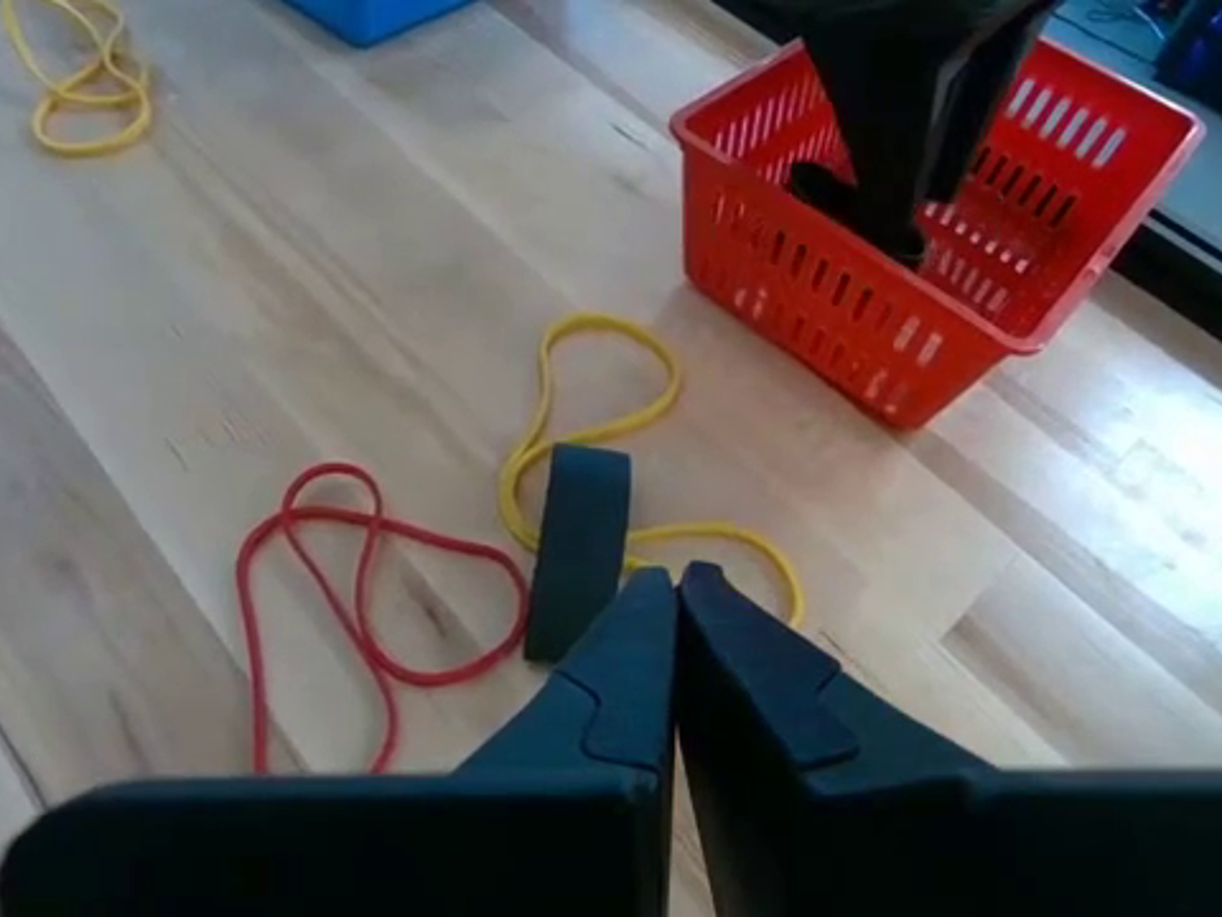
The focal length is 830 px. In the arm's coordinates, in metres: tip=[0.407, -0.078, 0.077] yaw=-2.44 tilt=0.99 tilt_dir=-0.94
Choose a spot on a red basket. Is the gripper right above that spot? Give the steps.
Red basket: pixel (902, 332)
Where the gripper would land: (605, 776)
Gap right in the picture ~ 0.073 m
Gap up in the picture ~ 0.105 m
Picture right, in the arm's axes = (cos(yaw), sin(yaw)) = (cos(-2.44), sin(-2.44)) = (-0.764, -0.645)
Picture up, in the arm's axes = (-sin(yaw), cos(yaw)) = (0.645, -0.764)
Move = gap right * picture right + gap up * picture up = 0.073 * (-0.764, -0.645) + 0.105 * (0.645, -0.764) = (0.012, -0.127) m
Target = tip + move = (0.407, -0.078) + (0.012, -0.127) = (0.419, -0.205) m
Distance to move = sqrt(0.012**2 + (-0.127)**2) = 0.128 m
Lined up (within 0.02 m)? 0.128 >= 0.02, so no
